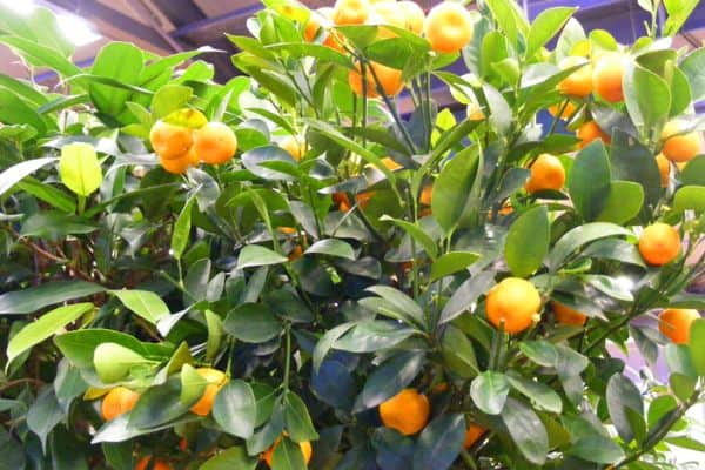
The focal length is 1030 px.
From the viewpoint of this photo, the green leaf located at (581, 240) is 74.3 centimeters away.
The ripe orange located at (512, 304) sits 73.2 centimeters from the camera.
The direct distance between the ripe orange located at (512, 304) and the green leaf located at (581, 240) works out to 6.9 centimeters.
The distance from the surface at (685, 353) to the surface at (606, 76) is 22.7 centimeters.
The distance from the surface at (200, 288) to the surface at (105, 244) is 11.2 centimeters.
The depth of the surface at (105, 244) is 90.8 centimeters.
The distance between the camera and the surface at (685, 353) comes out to 81.8 centimeters.
